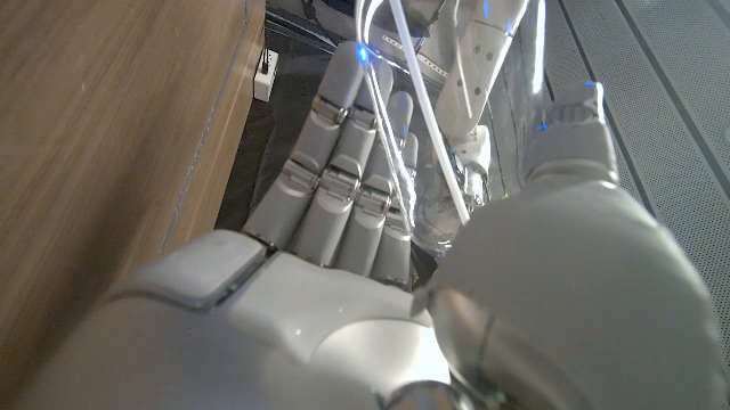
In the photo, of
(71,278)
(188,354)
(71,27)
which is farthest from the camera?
(71,278)

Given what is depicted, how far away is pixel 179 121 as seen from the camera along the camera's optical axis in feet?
1.169

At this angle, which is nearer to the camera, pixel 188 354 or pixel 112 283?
pixel 188 354

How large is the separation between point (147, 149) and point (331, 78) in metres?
0.297

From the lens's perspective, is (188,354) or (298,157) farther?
(298,157)

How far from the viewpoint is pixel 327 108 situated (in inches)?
4.32

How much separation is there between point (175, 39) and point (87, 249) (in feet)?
0.781

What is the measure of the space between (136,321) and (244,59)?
2.539ft

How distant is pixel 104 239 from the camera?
0.806 ft

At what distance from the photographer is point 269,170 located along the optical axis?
0.777 meters

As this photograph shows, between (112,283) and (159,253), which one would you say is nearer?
(112,283)

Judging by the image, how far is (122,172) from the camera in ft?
0.832

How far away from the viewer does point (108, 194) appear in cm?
23.9

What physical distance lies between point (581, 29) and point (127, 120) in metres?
1.799

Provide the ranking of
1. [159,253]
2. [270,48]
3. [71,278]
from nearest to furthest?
[71,278]
[159,253]
[270,48]

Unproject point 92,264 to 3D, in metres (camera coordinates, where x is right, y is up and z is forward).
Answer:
(-0.257, -0.044, 0.236)

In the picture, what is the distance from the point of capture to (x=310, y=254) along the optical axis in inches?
3.77

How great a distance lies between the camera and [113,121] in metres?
0.227

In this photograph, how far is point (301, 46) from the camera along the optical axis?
1025 mm

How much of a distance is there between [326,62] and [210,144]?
2.335 feet

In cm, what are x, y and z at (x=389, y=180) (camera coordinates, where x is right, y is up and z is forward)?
(0.9, 1.4, 11.7)

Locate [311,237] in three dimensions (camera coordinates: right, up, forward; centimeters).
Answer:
(-2.2, -0.8, 9.8)

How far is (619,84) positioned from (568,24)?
455 millimetres
